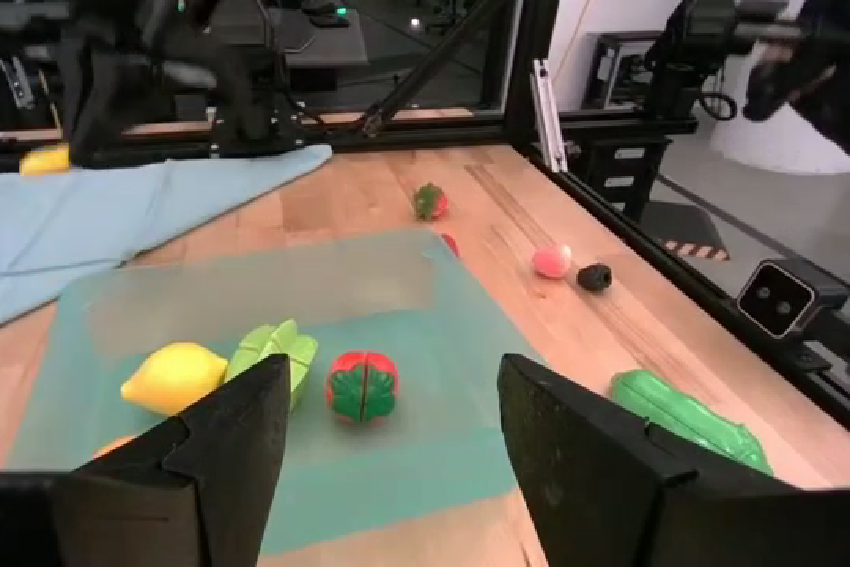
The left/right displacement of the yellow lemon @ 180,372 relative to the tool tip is eleven centimetres left.
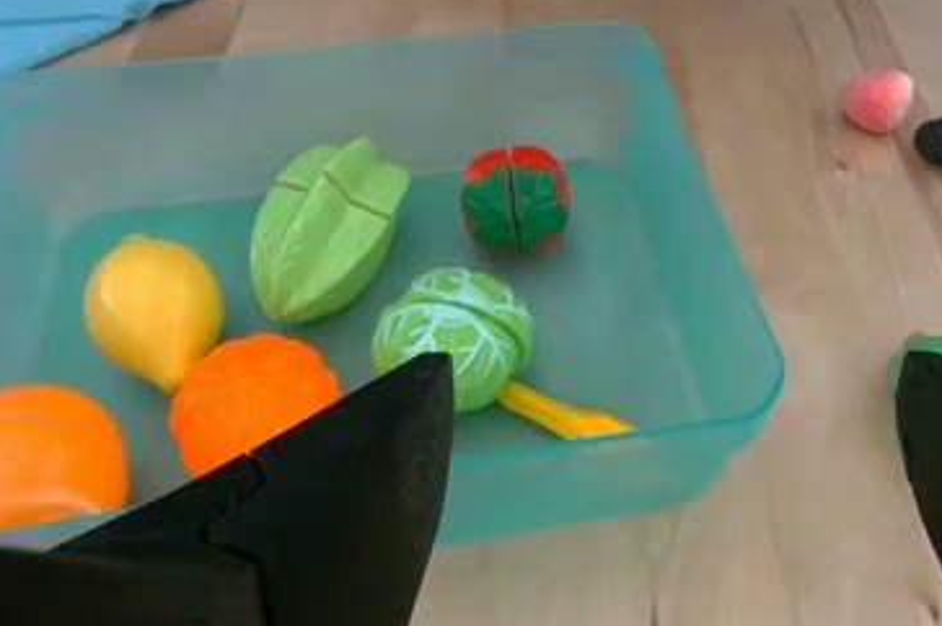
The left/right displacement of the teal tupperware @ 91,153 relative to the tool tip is twenty-one centimetres left.
